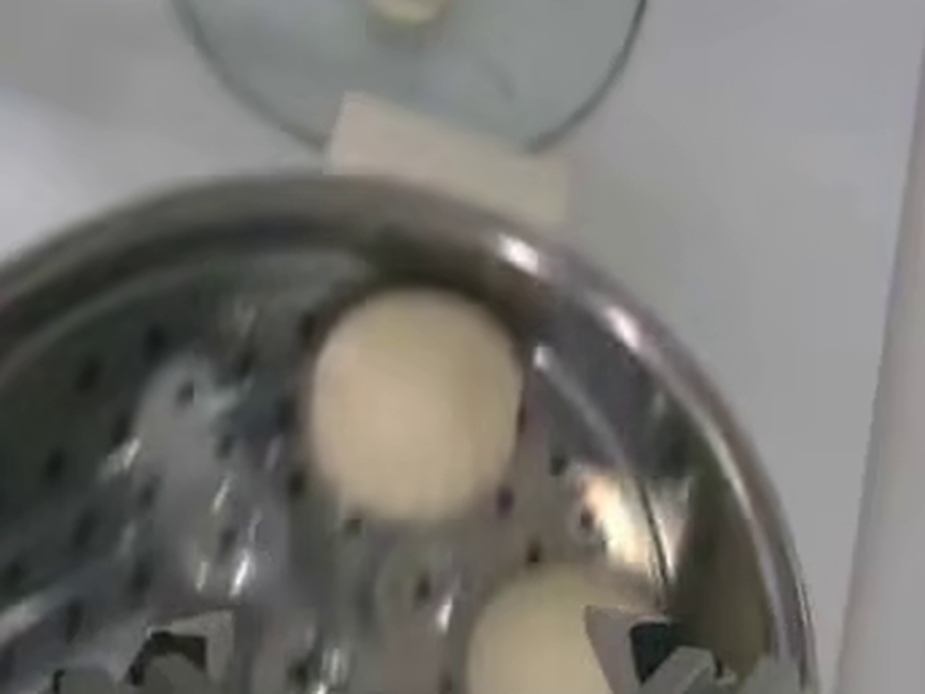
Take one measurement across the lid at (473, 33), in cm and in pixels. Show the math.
Real span ≈ 25.3 cm
Edges: (189, 33), (633, 33)
Apparent span = 633 - 189 = 444 px
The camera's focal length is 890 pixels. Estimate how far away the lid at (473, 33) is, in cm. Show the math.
Distance from the camera = focal length * real span / apparent span = 890 * 25.3 / 444 = 50.7 cm
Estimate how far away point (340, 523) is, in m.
0.32
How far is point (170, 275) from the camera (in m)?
0.29
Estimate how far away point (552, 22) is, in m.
0.51
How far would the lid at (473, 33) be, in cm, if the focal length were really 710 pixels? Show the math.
Distance from the camera = focal length * real span / apparent span = 710 * 25.3 / 444 = 40.5 cm
